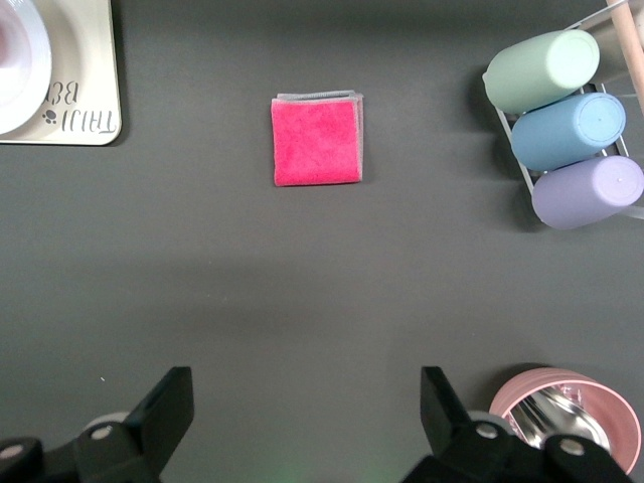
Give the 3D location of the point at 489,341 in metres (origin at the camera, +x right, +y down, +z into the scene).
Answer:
(0.253, 0.151, 0.594)

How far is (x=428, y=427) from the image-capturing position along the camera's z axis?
0.138 meters

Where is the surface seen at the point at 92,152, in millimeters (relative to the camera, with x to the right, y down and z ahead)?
(-337, -131, 560)

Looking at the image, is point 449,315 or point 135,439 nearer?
point 135,439

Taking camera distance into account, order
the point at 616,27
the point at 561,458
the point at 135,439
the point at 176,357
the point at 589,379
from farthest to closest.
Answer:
the point at 176,357, the point at 589,379, the point at 616,27, the point at 135,439, the point at 561,458

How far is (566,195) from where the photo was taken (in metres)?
0.438

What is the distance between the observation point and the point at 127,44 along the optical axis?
0.528m

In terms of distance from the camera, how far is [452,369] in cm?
60.6

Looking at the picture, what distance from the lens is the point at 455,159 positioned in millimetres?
540

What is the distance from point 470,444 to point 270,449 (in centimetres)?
63.5

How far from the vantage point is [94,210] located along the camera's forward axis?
0.578 metres

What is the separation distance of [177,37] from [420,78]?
332 millimetres

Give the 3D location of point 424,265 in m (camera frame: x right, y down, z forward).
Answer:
(0.146, 0.033, 0.573)

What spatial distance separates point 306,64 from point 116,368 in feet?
1.819

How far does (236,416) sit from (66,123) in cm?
51.6

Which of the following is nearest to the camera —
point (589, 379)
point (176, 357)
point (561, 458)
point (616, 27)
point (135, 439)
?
point (561, 458)

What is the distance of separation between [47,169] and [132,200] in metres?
0.132

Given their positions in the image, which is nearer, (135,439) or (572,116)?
(135,439)

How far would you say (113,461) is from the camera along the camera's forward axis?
0.095 metres

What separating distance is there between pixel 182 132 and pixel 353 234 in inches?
11.16

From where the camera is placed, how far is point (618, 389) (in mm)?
601

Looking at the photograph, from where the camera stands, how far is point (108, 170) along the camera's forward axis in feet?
1.852
